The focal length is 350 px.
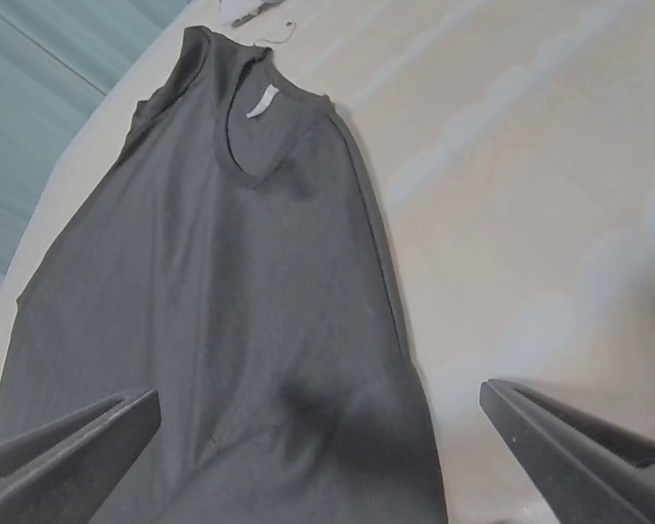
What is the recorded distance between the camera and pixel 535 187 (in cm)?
10.8

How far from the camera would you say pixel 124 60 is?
129.5cm

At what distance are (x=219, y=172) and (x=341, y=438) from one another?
194 mm

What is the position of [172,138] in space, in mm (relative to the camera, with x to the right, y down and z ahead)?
(-156, -120, 317)

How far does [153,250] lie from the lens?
0.813 ft

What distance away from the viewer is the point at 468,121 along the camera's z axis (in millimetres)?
135

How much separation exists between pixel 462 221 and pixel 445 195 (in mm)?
14

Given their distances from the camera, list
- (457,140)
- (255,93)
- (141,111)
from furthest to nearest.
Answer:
1. (141,111)
2. (255,93)
3. (457,140)

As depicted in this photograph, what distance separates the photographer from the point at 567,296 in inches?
3.70

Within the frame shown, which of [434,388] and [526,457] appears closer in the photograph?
[526,457]

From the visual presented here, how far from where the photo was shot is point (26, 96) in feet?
4.036

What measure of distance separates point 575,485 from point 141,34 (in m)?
1.801

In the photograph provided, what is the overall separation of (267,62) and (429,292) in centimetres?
26.3

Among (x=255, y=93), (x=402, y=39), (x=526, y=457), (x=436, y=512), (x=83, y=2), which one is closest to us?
(x=526, y=457)

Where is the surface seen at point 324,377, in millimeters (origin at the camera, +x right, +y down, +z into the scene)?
(-1, 43, 129)

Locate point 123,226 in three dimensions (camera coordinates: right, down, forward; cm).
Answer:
(-19.9, -3.1, 31.1)

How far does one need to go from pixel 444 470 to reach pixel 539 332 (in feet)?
0.168

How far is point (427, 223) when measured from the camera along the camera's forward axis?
0.425ft

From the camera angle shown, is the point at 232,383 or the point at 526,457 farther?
the point at 232,383

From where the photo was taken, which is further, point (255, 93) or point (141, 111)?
point (141, 111)

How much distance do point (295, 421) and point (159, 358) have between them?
10.4 cm

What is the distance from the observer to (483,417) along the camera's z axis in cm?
9.9

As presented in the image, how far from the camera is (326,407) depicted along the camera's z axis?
123 millimetres
